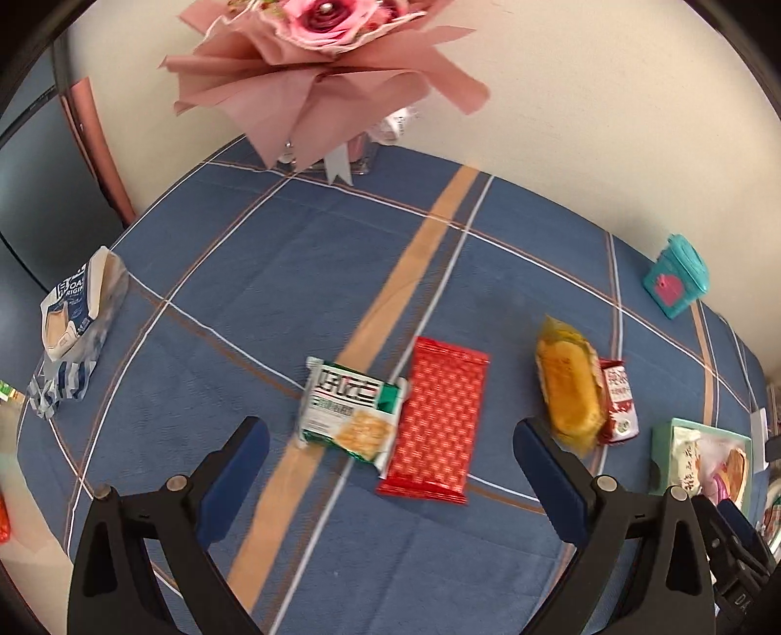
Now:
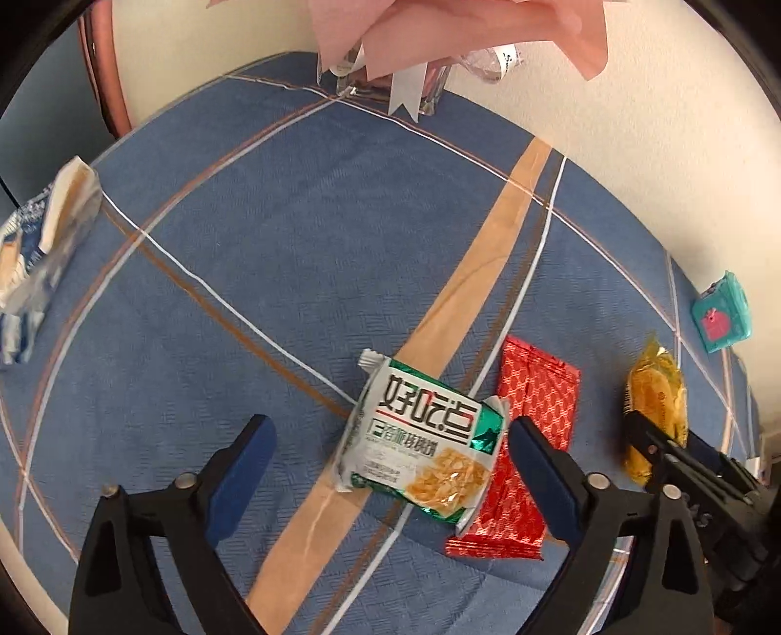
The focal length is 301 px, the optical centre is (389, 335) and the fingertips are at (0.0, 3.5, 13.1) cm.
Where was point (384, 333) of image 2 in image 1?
[327, 347]
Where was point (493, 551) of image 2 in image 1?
[420, 495]
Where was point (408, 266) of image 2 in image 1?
[342, 300]
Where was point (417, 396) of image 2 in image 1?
[339, 380]
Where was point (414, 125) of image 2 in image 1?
[350, 188]
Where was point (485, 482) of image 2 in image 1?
[391, 433]
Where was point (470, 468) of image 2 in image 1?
[377, 424]
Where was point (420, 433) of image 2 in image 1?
[342, 402]
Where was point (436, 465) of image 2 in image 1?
[353, 421]
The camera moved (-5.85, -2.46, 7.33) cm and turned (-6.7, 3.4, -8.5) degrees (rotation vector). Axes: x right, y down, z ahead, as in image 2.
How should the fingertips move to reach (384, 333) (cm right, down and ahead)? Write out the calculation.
Same point in image 1: (327, 347)
Lens distortion: small
Without the rotation = (327, 347) rotated by (6.7, -3.4, 8.5) degrees = (309, 301)
Disparity in x = 309 − 384 = -75 px
Pixels from centre = 309 − 389 = -80 px
Depth = (focal length × move right − pixels from centre × move ahead) ÷ disparity = (301 × (-5.85) − (-80) × 7.33) ÷ (-75) = (-1760.85 − (-586.4)) ÷ (-75) = -1174.45 ÷ (-75) = 15.7 cm
Right of the camera = (x − centre x) × depth ÷ focal length = (384 − 389) × 15.7 ÷ 301 = -0.3 cm
Down from the camera = (y − centre y) × depth ÷ focal length = (333 − 335) × 15.7 ÷ 301 = -0.1 cm
From the fingertips = (right, down, depth) − fingertips = (-0.3, -0.1, 15.7) − (0.0, 3.5, 13.1) = (-0.3, -3.6, 2.6) cm
Between the fingers? no
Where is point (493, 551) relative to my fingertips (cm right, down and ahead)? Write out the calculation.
Same point in image 1: (420, 495)
Lens distortion: too large to triangulate
Depth by eye ≈ 11.5 cm
Right of the camera ≈ 5.2 cm
Down from the camera ≈ 10.8 cm
From the fingertips = (right, down, depth) − fingertips = (5.2, 10.8, 11.5) − (0.0, 3.5, 13.1) = (5.2, 7.3, -1.6) cm
Between the fingers? no
